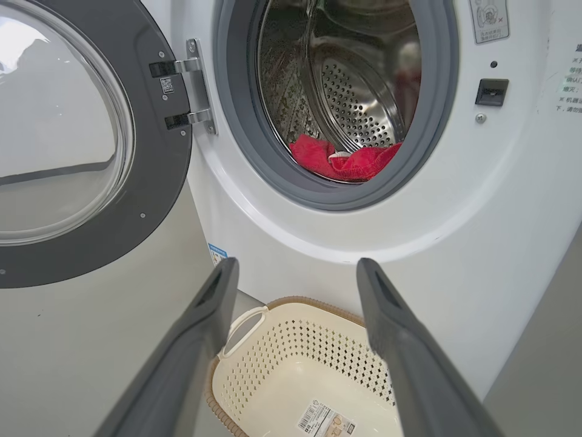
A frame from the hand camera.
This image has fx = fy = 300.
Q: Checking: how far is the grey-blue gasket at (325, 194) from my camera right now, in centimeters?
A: 44.0
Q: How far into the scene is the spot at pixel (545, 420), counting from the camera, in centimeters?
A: 44.1
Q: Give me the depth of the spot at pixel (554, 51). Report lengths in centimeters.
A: 22.0
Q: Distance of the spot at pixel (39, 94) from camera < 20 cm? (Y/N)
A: N
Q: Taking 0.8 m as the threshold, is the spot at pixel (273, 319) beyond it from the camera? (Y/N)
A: N
